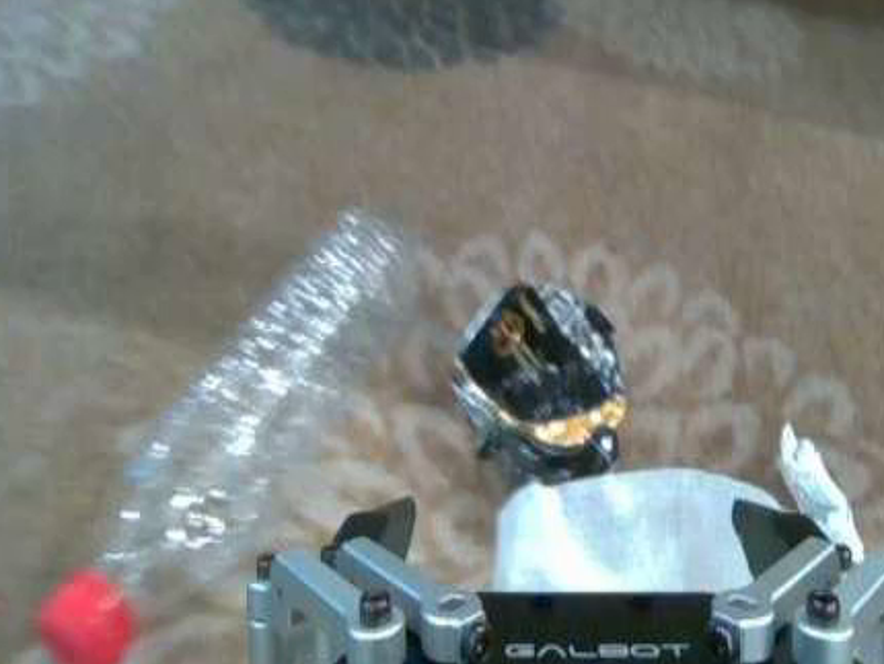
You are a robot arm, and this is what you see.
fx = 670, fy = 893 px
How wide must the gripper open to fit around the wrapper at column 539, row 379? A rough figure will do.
Around 94 mm
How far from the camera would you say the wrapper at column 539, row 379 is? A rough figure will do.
Around 357 mm
